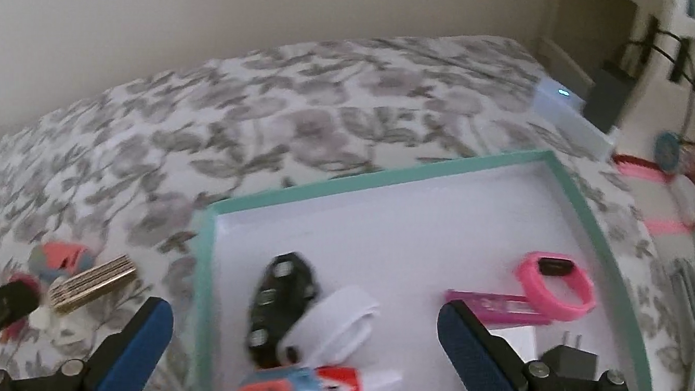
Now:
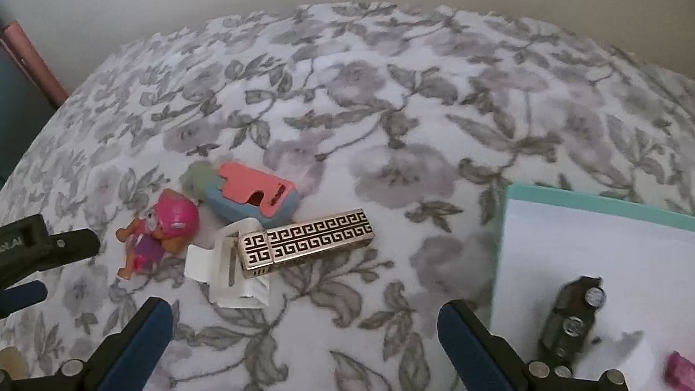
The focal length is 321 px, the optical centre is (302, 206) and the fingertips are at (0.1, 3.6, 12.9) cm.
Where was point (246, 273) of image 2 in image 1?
[57, 314]
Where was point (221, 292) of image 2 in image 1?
[52, 333]
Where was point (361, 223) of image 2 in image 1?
[124, 263]
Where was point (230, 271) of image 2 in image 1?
[50, 316]
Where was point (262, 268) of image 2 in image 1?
[62, 307]
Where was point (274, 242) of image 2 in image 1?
[68, 288]
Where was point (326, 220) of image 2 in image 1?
[101, 266]
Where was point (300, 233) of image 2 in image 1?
[84, 278]
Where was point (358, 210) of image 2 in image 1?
[124, 254]
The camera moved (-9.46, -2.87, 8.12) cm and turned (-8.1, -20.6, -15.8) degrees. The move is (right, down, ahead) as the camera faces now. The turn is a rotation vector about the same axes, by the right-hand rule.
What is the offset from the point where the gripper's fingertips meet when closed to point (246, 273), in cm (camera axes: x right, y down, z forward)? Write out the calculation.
Same point in image 1: (57, 314)
Lens distortion: too large to triangulate
Estimated depth ≈ 16.6 cm
Right of the camera ≈ -3.0 cm
Down from the camera ≈ 3.6 cm
From the fingertips = (right, down, depth) − fingertips = (-3.0, 3.6, 16.6) − (0.1, 3.6, 12.9) = (-3.1, 0.0, 3.7) cm
Between the fingers? no
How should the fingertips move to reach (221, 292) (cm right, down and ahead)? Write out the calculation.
Same point in image 1: (52, 333)
Lens distortion: too large to triangulate
Estimated depth ≈ 18.1 cm
Right of the camera ≈ -4.8 cm
Down from the camera ≈ 5.1 cm
From the fingertips = (right, down, depth) − fingertips = (-4.8, 5.1, 18.1) − (0.1, 3.6, 12.9) = (-4.9, 1.5, 5.2) cm
Between the fingers? no
